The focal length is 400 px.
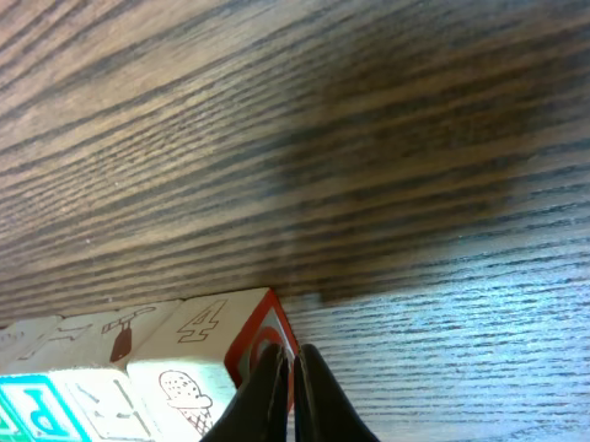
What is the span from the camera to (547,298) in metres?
0.088

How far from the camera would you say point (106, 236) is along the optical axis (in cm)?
12.2

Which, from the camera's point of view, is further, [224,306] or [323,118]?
[224,306]

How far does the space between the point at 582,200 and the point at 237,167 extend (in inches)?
2.88

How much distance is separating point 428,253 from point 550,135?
0.034m

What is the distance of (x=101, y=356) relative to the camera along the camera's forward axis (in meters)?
0.105

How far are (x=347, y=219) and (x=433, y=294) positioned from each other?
27 mm

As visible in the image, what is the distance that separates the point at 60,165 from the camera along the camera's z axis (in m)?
0.115

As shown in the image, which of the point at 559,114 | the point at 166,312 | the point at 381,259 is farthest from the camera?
the point at 166,312

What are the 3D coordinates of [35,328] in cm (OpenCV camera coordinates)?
(-9.6, 4.0, 14.4)

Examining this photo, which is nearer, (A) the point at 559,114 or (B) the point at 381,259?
(A) the point at 559,114

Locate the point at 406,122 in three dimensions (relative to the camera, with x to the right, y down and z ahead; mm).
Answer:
(23, -20, 82)

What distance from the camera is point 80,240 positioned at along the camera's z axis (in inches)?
4.97

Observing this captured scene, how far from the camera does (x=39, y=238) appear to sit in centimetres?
13.2

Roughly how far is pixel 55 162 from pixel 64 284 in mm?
47

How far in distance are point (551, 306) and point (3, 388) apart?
15.3cm

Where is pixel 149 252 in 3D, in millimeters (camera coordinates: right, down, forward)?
(-44, 9, 119)

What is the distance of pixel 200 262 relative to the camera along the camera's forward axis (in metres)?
0.114

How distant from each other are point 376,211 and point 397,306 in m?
0.026

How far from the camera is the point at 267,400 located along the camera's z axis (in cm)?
6.6

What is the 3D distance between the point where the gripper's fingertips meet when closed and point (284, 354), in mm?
6

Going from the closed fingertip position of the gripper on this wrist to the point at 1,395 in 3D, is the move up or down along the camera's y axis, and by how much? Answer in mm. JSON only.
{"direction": "down", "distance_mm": 20}

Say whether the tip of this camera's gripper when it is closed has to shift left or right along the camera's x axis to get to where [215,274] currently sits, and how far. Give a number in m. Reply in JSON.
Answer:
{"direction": "left", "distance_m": 0.021}

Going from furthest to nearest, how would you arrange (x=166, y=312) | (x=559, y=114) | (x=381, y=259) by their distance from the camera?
1. (x=166, y=312)
2. (x=381, y=259)
3. (x=559, y=114)

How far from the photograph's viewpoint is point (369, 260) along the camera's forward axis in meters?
0.098

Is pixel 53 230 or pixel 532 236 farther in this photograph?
pixel 53 230

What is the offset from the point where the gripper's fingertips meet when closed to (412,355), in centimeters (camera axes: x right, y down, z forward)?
(3.3, 0.1, 1.0)
